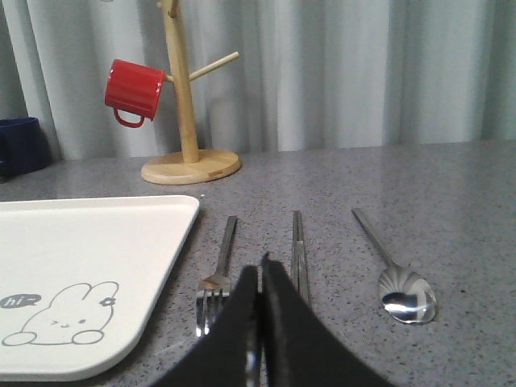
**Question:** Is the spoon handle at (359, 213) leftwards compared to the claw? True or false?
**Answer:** False

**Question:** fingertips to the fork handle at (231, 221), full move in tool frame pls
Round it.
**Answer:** 3cm left, 11cm down, 28cm forward

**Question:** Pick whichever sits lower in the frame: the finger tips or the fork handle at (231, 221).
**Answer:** The finger tips

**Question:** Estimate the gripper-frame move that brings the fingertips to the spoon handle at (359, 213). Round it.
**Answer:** 10cm right, 10cm down, 28cm forward

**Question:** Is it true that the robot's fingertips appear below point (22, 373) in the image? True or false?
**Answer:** False

